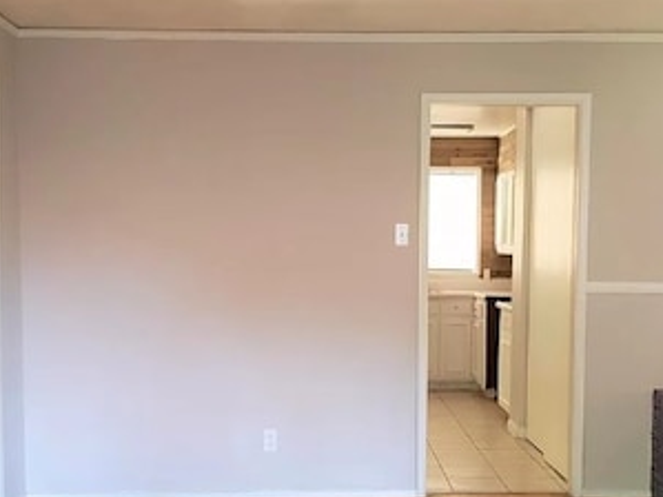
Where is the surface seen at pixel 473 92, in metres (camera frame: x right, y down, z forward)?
(0.73, -0.79, 4.68)

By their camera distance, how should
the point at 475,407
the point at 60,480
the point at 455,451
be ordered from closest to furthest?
the point at 60,480
the point at 455,451
the point at 475,407

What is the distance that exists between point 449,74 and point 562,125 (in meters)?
0.86

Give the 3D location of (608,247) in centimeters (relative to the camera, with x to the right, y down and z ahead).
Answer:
(144, 0, 469)

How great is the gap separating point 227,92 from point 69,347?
1531 millimetres

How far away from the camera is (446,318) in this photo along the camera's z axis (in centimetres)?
840

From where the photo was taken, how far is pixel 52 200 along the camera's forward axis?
4.67 m

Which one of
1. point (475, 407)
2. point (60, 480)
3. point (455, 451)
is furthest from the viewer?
point (475, 407)

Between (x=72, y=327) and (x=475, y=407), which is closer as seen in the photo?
(x=72, y=327)

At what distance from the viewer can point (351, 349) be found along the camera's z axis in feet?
15.4

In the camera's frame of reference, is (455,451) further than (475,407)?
No

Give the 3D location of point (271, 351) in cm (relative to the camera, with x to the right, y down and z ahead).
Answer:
(-31, 54, 468)

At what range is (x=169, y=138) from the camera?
15.4 feet

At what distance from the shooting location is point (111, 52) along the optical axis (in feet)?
15.3

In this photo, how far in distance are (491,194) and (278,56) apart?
14.8 feet

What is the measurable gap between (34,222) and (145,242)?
565 millimetres

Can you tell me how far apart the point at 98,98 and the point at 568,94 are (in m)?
2.39

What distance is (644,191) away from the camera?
469cm

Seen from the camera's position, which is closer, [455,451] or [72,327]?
[72,327]

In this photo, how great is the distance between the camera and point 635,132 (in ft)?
15.4

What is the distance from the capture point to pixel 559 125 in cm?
521

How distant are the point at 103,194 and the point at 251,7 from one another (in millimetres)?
1240

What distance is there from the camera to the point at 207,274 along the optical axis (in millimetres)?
4682
